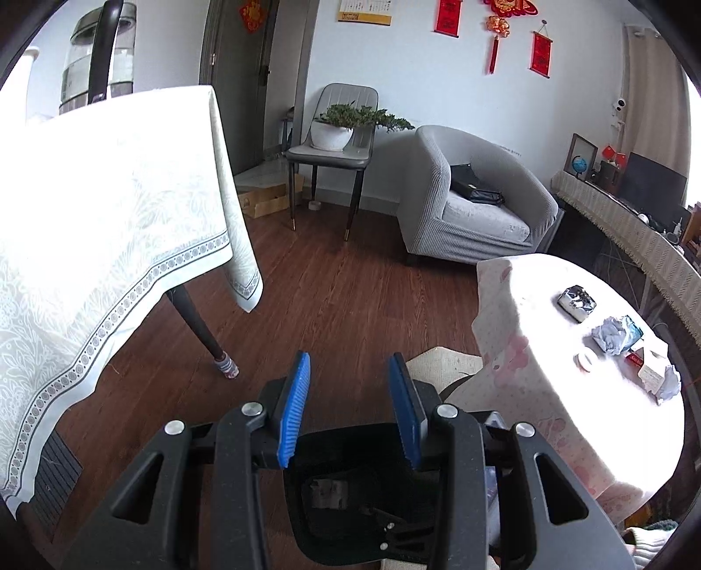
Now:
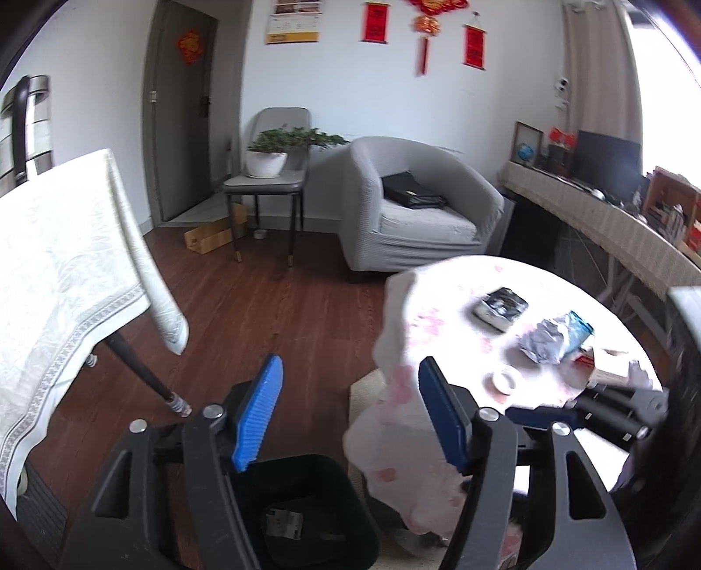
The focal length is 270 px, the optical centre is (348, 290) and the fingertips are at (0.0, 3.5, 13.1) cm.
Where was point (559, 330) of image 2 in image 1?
[623, 327]
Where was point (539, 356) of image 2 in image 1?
[607, 345]
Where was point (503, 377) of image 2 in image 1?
[585, 358]
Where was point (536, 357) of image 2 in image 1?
[605, 345]
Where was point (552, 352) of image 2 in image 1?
[617, 344]
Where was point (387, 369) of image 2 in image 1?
[494, 339]
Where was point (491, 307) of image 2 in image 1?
[572, 299]
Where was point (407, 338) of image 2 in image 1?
[518, 314]
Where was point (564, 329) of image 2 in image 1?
[625, 327]
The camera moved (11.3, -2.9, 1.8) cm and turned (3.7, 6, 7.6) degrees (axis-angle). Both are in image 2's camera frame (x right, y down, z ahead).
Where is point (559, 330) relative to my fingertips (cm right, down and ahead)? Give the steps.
Match in image 1: (623, 327)
Lens distortion: too large to triangulate
Depth by eye ≈ 22.9 cm
Right of the camera ≈ 23.4 cm
Down from the camera ≈ 4.4 cm
From the fingertips = (right, down, depth) - fingertips = (23.4, 4.4, 22.9) - (0.0, 3.5, 13.1) = (23.4, 0.9, 9.8) cm
Between the fingers? no
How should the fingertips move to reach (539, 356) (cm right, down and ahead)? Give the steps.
Match in image 1: (607, 345)
Lens distortion: too large to triangulate
Depth by eye ≈ 23.6 cm
Right of the camera ≈ 21.0 cm
Down from the camera ≈ 7.3 cm
From the fingertips = (right, down, depth) - fingertips = (21.0, 7.3, 23.6) - (0.0, 3.5, 13.1) = (21.0, 3.8, 10.5) cm
Between the fingers? no
